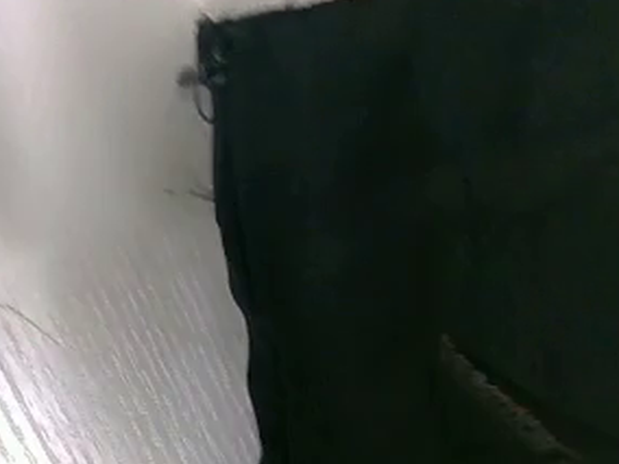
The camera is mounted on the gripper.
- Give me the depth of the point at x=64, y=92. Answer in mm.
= 158
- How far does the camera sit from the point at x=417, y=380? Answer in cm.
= 18.5
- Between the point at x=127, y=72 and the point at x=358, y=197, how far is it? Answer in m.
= 0.050
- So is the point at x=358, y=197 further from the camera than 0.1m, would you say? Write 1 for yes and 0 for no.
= 1
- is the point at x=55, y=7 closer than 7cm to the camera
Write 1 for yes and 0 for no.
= 0
